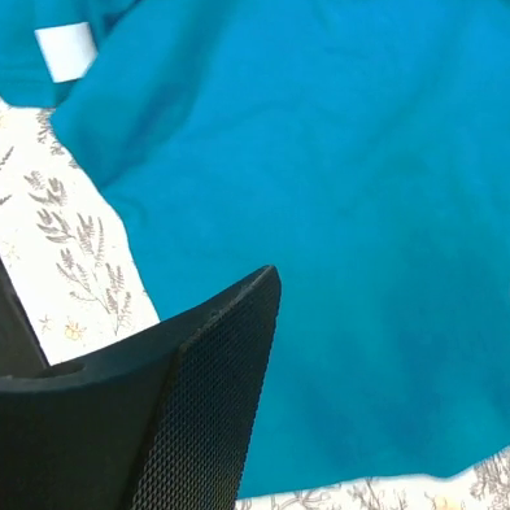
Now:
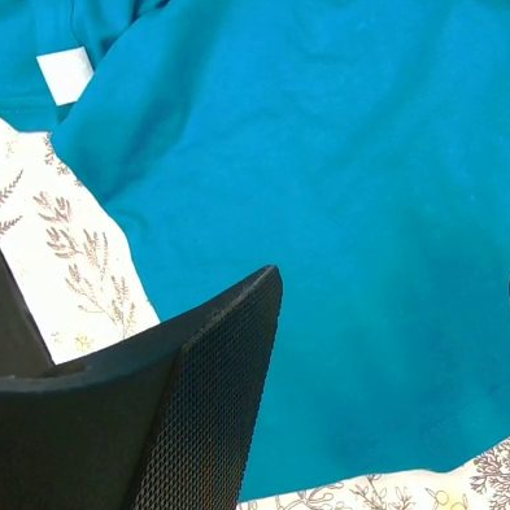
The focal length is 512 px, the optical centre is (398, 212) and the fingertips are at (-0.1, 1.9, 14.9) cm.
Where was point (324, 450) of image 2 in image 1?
[321, 451]
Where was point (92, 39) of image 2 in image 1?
[95, 14]
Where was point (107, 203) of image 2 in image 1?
[105, 188]
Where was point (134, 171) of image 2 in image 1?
[135, 157]
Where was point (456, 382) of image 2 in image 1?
[457, 388]
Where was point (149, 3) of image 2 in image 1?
out of view
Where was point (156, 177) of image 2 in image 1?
[157, 163]
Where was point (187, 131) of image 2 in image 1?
[192, 118]
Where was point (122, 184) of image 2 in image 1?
[122, 170]
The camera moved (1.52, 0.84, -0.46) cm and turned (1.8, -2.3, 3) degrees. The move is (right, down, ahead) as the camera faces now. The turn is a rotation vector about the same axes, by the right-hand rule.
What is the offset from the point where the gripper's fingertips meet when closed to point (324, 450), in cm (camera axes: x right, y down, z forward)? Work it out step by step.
In image 1: (321, 451)
Lens distortion: small
With the camera's turn undone = (321, 451) rotated by (-1.8, 2.3, -3) degrees = (354, 473)
Disparity in x = 354 - 324 = 30 px
Pixels from centre = 354 - 398 = -44 px
Depth = (focal length · move right - pixels from centre · move ahead) / disparity = (512 · 1.52 - (-44) · (-0.46)) / 30 = (778.24 - 20.24) / 30 = 758 / 30 = 25.3 cm
Right of the camera = (x - centre x) · depth / focal length = (324 - 398) · 25.3 / 512 = -3.7 cm
Down from the camera = (y - centre y) · depth / focal length = (450 - 212) · 25.3 / 512 = 11.8 cm
Offset = (right, down, depth) - fingertips = (-3.7, 11.8, 25.3) - (-0.1, 1.9, 14.9) = (-3.6, 9.9, 10.4) cm
Between the fingers? no
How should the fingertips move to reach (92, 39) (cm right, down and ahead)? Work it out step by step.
In image 1: (95, 14)
Lens distortion: small
With the camera's turn undone = (95, 14) rotated by (-1.8, 2.3, -3) degrees = (116, 51)
Disparity in x = 116 - 92 = 24 px
Pixels from centre = 116 - 398 = -282 px
Depth = (focal length · move right - pixels from centre · move ahead) / disparity = (512 · 1.52 - (-282) · (-0.46)) / 24 = (778.24 - 129.72) / 24 = 648.52 / 24 = 27.0 cm
Right of the camera ≈ -16.4 cm
Down from the camera ≈ -9.2 cm
Offset = (right, down, depth) - fingertips = (-16.4, -9.2, 27.0) - (-0.1, 1.9, 14.9) = (-16.3, -11.1, 12.1) cm
Between the fingers? no
